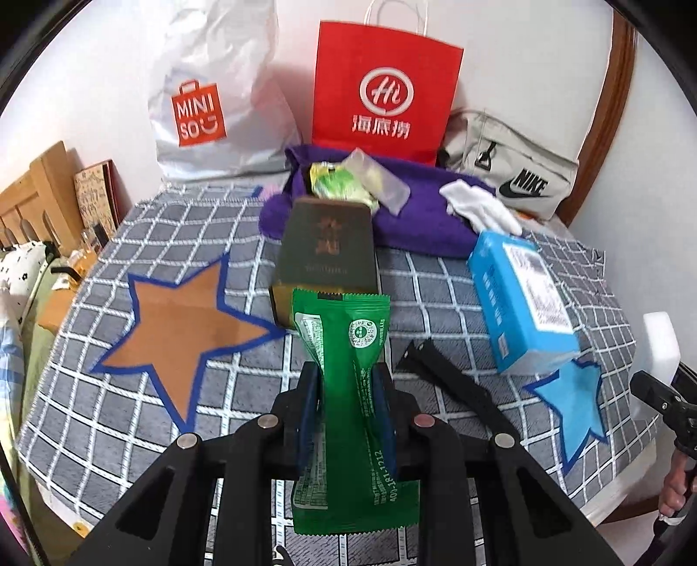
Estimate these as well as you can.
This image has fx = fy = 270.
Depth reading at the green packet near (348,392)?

11.3 centimetres

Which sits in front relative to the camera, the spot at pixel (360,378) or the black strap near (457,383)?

The spot at pixel (360,378)

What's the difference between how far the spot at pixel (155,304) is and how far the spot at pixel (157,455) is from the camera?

7.9 centimetres

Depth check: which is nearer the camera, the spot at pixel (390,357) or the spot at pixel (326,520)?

The spot at pixel (326,520)

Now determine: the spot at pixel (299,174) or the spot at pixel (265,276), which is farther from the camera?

The spot at pixel (299,174)

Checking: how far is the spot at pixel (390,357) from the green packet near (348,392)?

11.9 centimetres

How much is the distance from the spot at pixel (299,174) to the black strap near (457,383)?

31.9 centimetres

